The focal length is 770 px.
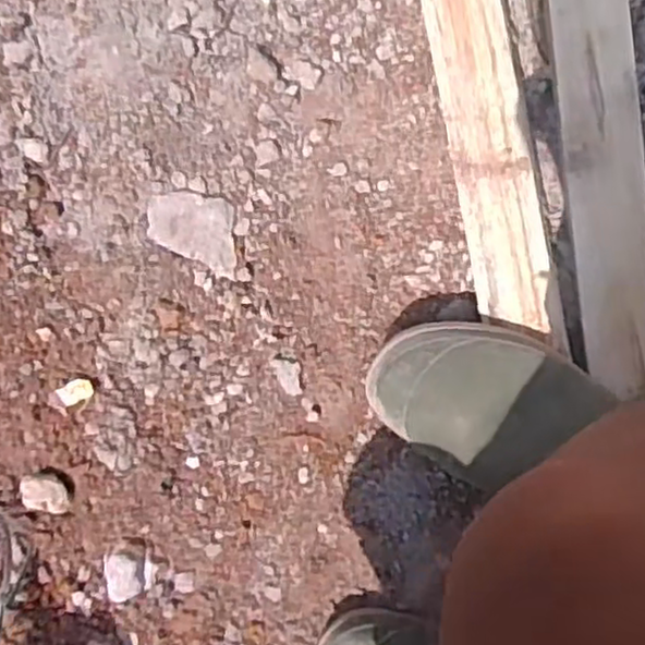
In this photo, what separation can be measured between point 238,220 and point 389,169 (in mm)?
124

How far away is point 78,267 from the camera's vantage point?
592 millimetres

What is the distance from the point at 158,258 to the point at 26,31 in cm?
19.9

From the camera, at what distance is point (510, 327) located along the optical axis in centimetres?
56.5

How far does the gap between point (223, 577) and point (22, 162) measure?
35.9 cm

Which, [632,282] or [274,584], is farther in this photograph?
[274,584]

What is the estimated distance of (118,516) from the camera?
0.611 metres

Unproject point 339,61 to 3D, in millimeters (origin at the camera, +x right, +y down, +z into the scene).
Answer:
(12, -201, 578)

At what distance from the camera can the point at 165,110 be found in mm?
577

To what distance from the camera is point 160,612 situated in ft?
2.023

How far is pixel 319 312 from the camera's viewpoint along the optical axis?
603 mm

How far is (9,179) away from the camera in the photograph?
0.582m

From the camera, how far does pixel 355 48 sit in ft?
1.894

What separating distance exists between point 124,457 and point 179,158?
0.773 ft

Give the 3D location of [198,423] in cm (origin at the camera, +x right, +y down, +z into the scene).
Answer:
(-9.7, 7.7, 60.2)

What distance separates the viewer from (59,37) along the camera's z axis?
0.567 m

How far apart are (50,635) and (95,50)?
457 millimetres

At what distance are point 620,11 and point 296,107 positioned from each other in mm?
242

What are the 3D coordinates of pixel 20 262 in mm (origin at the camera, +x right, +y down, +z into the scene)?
(-234, -48, 590)
